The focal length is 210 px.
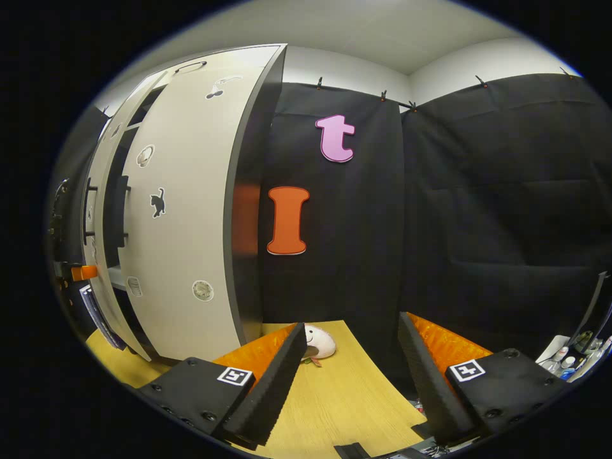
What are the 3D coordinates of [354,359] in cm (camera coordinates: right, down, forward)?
(14.2, 51.8, 56.3)

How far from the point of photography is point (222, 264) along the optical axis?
37.5 cm

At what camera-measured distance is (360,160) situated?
875mm

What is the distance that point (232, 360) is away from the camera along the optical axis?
8.7 centimetres

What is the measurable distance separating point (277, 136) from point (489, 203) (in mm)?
945

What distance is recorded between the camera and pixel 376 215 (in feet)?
2.863

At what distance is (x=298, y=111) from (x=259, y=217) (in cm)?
61.5

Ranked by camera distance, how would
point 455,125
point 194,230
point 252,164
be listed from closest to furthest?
point 194,230, point 252,164, point 455,125

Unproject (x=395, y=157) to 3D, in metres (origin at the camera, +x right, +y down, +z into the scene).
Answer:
(0.431, -0.415, 0.890)

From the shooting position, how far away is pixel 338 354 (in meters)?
0.603

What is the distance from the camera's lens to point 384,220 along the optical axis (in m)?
0.877

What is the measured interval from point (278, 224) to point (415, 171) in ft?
2.308

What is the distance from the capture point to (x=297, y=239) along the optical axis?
825 millimetres

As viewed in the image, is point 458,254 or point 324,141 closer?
point 458,254

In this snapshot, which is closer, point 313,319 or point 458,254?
point 458,254

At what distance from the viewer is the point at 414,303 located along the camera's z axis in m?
0.799

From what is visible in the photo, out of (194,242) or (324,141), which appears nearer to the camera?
(194,242)

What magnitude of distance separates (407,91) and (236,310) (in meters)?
2.041

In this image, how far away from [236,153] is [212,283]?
0.294 m

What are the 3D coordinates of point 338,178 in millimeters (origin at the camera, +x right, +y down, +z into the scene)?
(135, -253, 861)

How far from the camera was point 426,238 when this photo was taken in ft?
2.562

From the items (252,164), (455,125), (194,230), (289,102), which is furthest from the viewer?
(289,102)

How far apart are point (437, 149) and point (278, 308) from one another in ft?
3.638
